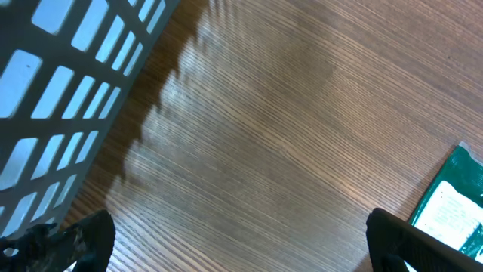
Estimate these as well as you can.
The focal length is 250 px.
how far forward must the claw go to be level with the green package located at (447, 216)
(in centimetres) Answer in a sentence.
In the pointing direction, the distance still to close between the jaws and the green package located at (447, 216) is 10.8cm.

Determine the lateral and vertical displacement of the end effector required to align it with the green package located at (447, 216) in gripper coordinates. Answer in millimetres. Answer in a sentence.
Aligning the claw with the green package located at (447, 216) in the tool frame takes 200mm right and 101mm down.

